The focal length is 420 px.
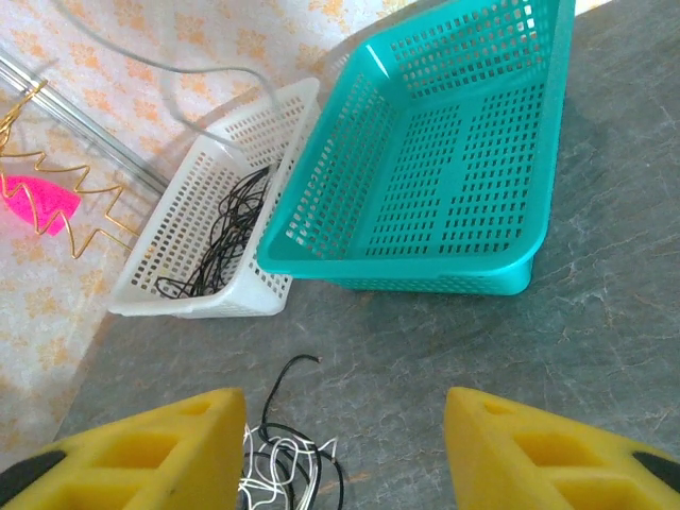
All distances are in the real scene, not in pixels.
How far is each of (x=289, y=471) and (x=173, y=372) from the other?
0.845ft

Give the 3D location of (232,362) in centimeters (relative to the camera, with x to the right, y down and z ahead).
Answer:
(-13.6, 13.5, 50.2)

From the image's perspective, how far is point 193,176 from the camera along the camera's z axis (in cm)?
66.0

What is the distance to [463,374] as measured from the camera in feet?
1.11

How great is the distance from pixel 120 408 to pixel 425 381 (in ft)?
1.51

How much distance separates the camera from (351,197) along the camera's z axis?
0.49 m

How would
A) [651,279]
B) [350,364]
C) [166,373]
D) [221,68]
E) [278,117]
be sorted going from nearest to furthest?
[651,279], [350,364], [166,373], [278,117], [221,68]

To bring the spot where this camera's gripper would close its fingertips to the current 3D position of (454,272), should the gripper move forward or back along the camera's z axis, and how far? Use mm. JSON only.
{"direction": "forward", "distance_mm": 175}

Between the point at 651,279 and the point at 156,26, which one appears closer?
the point at 651,279

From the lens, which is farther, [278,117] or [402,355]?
[278,117]

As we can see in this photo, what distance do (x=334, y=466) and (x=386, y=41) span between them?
1.579 feet

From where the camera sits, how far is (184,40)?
0.64 meters

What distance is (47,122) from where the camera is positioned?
0.78 m

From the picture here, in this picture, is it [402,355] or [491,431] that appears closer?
[491,431]

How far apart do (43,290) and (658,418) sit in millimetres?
876

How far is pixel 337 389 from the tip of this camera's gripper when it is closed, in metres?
0.32

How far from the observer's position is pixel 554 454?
72mm

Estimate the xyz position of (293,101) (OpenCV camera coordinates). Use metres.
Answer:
(-0.072, -0.215, 0.594)

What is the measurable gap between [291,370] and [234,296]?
0.336 ft

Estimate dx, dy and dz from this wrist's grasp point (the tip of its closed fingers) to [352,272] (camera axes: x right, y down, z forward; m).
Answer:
(0.006, -0.019, 0.227)

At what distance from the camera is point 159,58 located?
675mm

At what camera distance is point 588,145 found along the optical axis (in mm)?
388

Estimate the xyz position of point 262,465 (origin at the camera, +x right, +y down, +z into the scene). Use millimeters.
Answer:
(-78, 206, 397)

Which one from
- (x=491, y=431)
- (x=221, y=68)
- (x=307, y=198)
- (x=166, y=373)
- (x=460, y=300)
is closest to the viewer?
(x=491, y=431)

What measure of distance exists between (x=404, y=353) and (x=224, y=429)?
1.030 feet

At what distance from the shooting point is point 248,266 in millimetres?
409

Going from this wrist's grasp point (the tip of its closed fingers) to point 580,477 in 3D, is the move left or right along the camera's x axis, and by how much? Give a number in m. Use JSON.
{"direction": "right", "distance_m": 0.033}
